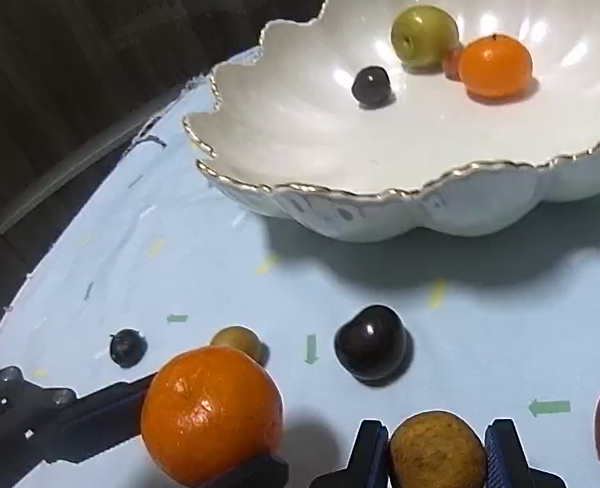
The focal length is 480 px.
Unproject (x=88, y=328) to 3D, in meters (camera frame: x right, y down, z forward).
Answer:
(-0.139, 0.048, 0.287)

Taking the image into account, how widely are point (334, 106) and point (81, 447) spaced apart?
0.884ft

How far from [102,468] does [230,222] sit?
0.159 metres

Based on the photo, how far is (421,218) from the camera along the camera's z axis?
17.3 cm

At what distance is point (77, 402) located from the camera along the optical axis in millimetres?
137

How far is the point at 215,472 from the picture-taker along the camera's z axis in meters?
0.122

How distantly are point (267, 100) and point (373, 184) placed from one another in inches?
4.42

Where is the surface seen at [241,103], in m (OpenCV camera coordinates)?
(-0.041, -0.090, 0.303)

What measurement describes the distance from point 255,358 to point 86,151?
0.650 metres

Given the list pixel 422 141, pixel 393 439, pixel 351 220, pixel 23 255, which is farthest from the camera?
pixel 23 255

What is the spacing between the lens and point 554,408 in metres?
0.140

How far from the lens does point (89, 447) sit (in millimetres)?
136

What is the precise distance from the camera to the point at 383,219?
0.583ft

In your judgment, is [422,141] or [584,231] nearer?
[584,231]

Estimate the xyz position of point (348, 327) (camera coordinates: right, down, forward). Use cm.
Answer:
(1.8, 3.1, 17.9)

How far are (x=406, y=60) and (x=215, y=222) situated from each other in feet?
0.567

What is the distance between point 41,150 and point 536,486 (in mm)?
804

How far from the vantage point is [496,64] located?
9.94 inches

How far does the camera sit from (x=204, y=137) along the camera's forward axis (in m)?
0.256

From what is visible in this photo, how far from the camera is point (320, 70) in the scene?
34.4cm

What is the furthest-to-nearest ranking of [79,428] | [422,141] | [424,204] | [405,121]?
[405,121], [422,141], [424,204], [79,428]

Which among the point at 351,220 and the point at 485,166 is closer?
the point at 485,166
